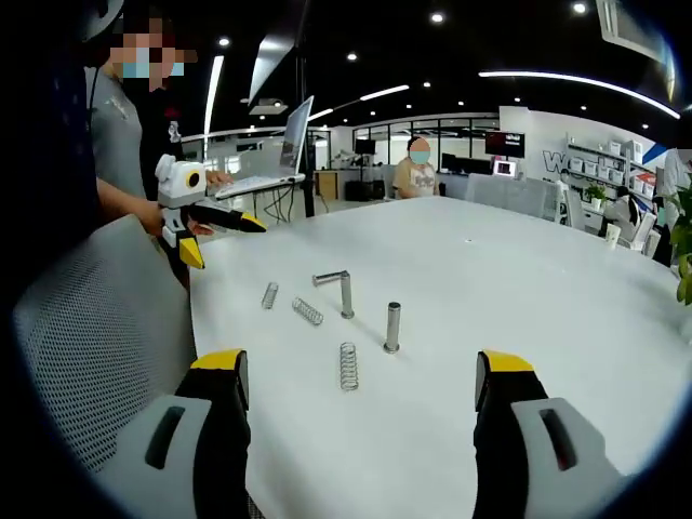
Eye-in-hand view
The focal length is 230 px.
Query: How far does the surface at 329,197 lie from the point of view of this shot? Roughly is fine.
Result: 202 in
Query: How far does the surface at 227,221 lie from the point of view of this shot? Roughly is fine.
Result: 13 in
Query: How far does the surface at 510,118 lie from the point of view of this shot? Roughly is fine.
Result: 142 in
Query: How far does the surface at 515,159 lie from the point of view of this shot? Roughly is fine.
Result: 112 in
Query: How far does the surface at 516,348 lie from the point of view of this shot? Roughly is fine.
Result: 8 in
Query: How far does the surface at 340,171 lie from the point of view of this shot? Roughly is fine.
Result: 194 in
